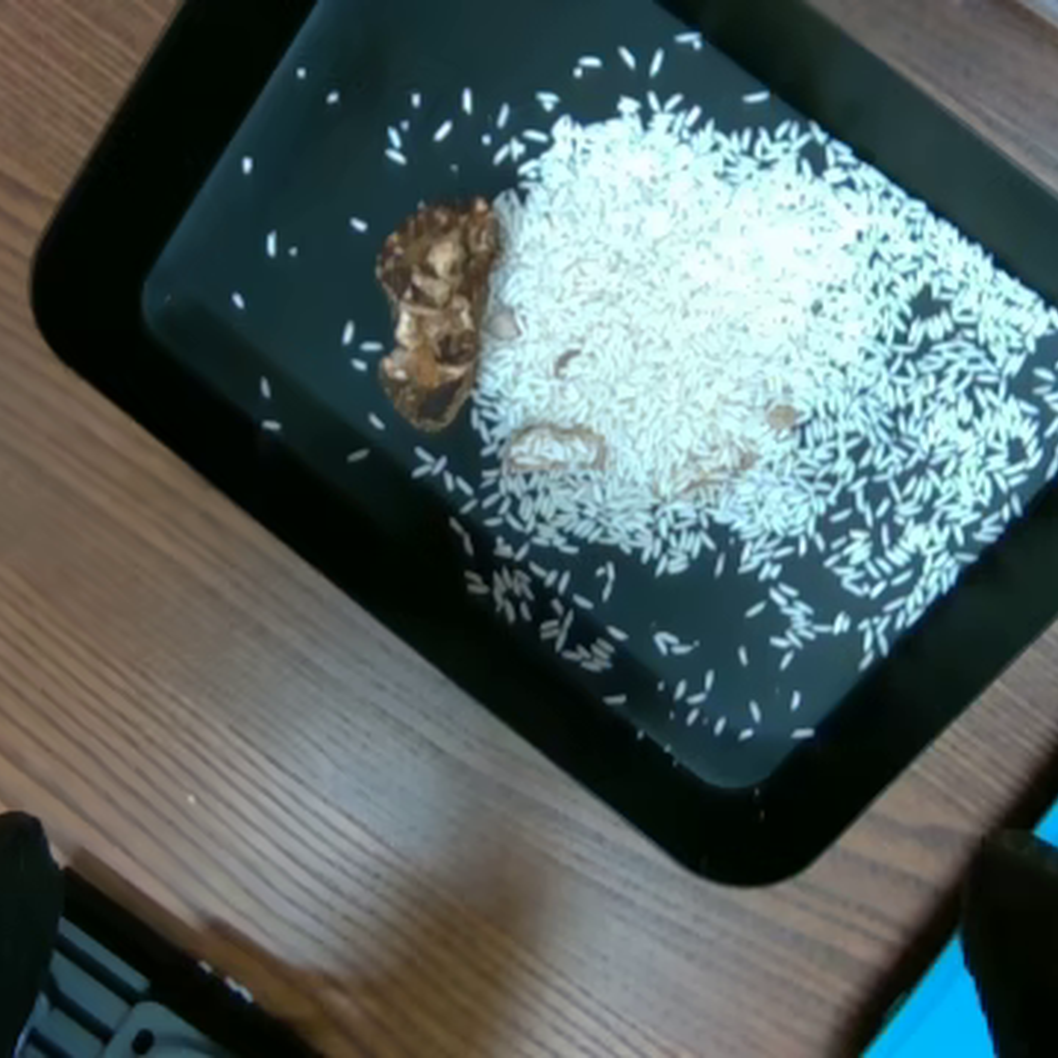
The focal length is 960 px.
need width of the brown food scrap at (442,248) 0.026 m
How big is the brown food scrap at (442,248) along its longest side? 0.059 m
